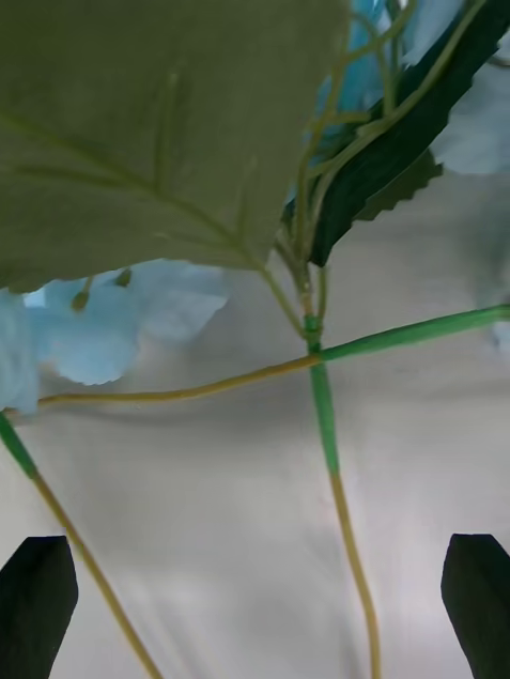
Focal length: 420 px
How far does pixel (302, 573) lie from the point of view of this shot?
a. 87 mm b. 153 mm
b.
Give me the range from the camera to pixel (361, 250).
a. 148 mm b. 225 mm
a.
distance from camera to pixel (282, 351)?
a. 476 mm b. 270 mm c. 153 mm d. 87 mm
c.
